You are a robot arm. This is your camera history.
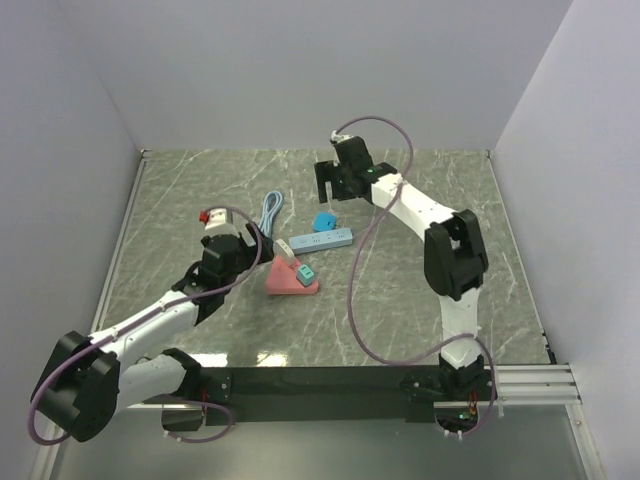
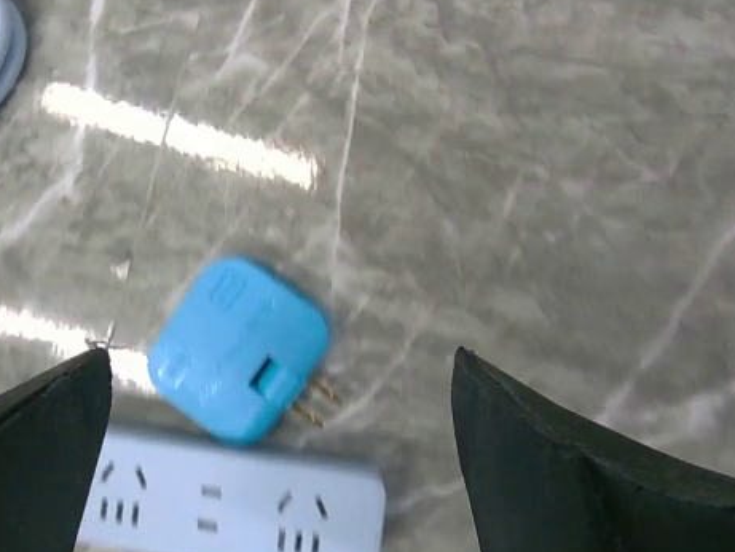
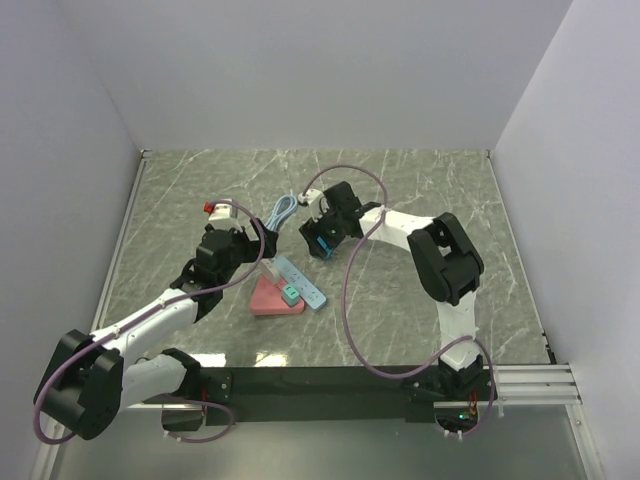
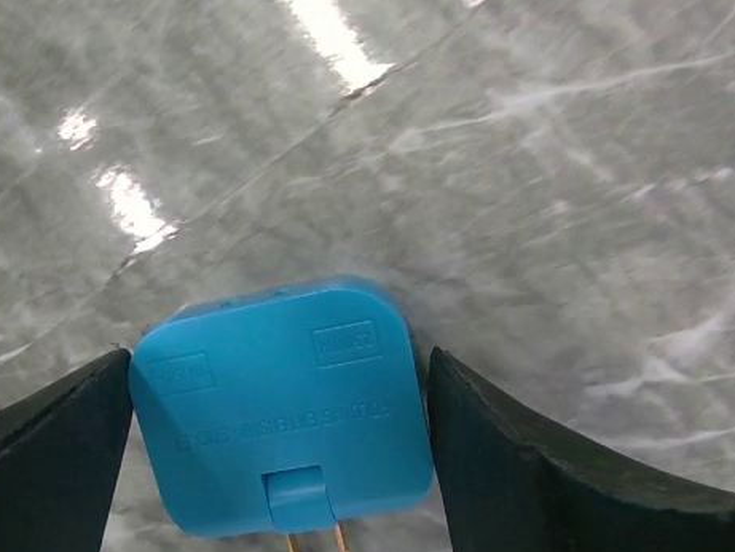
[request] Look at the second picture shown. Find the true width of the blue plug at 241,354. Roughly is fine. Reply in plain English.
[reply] It measures about 6 cm.
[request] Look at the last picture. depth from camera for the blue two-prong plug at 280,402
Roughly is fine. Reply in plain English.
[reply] That's 14 cm.
